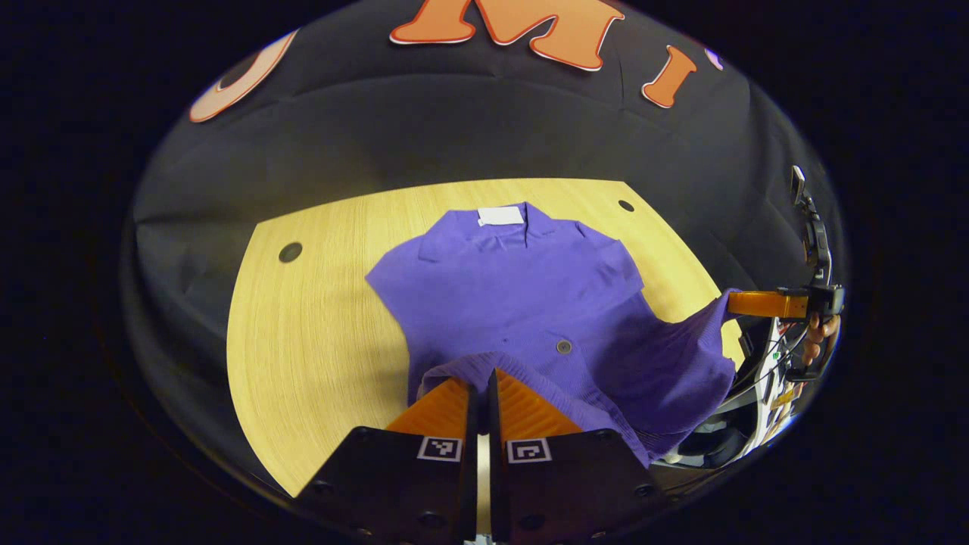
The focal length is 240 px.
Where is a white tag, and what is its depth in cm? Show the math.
Pixel: (500, 216)
Endpoints: (478, 217), (523, 214)
Size in pixels = sqrt((523 - 478)^2 + (217 - 214)^2) = 45 px
Actual size: about 9.7 cm
Depth = focal length * actual size / size in pixels = 240 * 9.7 / 45 = 51.7 cm
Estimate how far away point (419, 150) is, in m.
0.415
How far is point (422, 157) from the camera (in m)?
0.438
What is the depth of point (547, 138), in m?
0.441
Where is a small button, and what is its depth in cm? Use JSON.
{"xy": [563, 347], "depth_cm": 35.0}
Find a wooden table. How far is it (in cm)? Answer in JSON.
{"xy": [318, 318], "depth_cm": 33.8}
